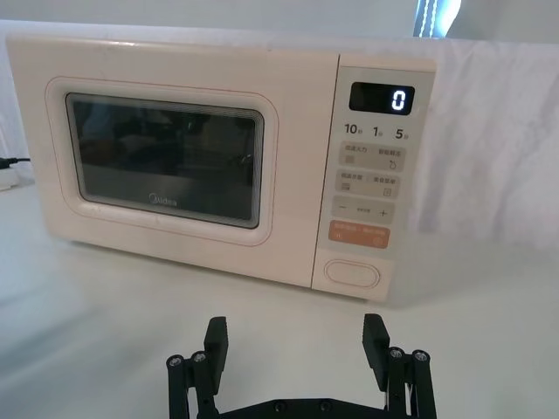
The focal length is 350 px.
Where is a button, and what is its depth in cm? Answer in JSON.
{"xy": [354, 273], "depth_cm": 36.1}
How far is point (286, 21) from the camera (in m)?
0.629
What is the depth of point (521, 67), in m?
0.523
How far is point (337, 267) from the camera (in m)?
0.362
